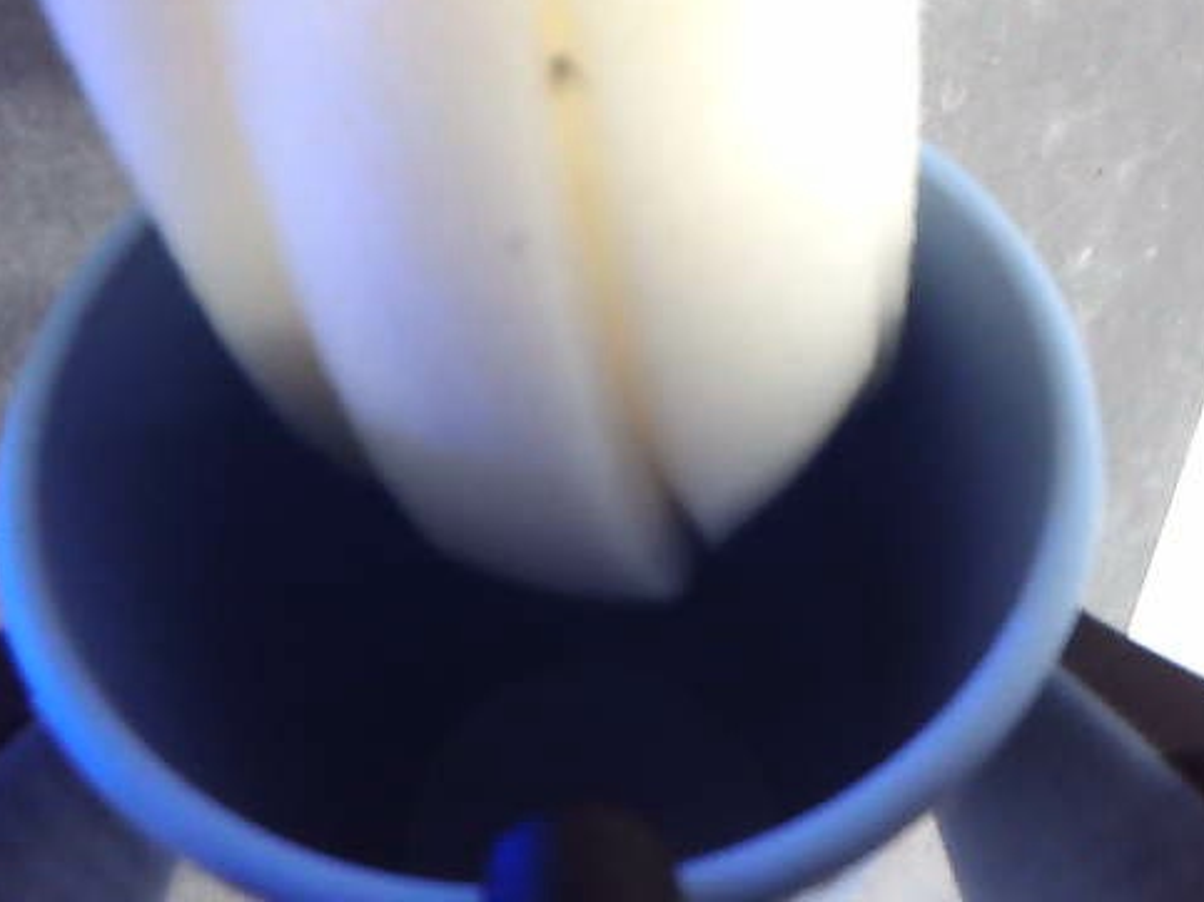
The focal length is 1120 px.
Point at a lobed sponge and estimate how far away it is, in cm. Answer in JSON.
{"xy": [497, 130], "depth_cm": 6.5}
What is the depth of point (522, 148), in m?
0.066
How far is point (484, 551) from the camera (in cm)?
9.6
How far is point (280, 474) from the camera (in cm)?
11.0
